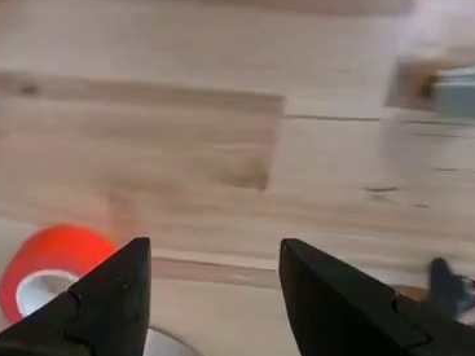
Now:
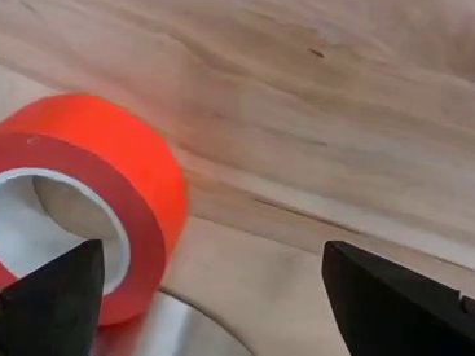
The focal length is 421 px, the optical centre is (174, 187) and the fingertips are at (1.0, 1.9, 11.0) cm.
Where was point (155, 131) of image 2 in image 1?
[100, 235]
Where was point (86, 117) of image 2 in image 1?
[65, 237]
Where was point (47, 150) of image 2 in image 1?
[49, 259]
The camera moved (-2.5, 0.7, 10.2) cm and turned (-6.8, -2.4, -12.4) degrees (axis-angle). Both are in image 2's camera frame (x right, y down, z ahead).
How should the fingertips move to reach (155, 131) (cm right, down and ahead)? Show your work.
Same point in image 1: (100, 235)
Lens distortion: small
Corrected for the turn = (100, 235) rotated by (6.8, 2.4, 12.4) degrees = (115, 170)
Disparity in x = 115 - 155 = -40 px
Pixels from centre = 115 - 174 = -59 px
Depth = (focal length * move right - pixels from centre * move ahead) / disparity = (421 * (-2.5) - (-59) * 10.2) / (-40) = (-1052.5 - (-601.8)) / (-40) = -450.7 / (-40) = 11.3 cm
Right of the camera = (x - centre x) * depth / focal length = (155 - 174) * 11.3 / 421 = -0.5 cm
Down from the camera = (y - centre y) * depth / focal length = (131 - 187) * 11.3 / 421 = -1.5 cm
From the fingertips = (right, down, depth) - fingertips = (-0.5, -1.5, 11.3) - (1.0, 1.9, 11.0) = (-1.5, -3.4, 0.3) cm
Between the fingers? no
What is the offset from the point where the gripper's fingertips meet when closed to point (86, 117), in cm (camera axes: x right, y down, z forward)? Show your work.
Same point in image 1: (65, 237)
Lens distortion: small
Corrected for the turn = (65, 237) rotated by (6.8, 2.4, 12.4) degrees = (81, 165)
Disparity in y = 165 - 117 = 48 px
Pixels from centre = 165 - 187 = -22 px
Depth = (focal length * move down - pixels from centre * move ahead) / disparity = (421 * 0.7 - (-22) * 10.2) / 48 = (294.7 - (-224.4)) / 48 = 519.1 / 48 = 10.8 cm
Right of the camera = (x - centre x) * depth / focal length = (86 - 174) * 10.8 / 421 = -2.3 cm
Down from the camera = (y - centre y) * depth / focal length = (117 - 187) * 10.8 / 421 = -1.8 cm
From the fingertips = (right, down, depth) - fingertips = (-2.3, -1.8, 10.8) - (1.0, 1.9, 11.0) = (-3.3, -3.7, -0.2) cm
Between the fingers? no
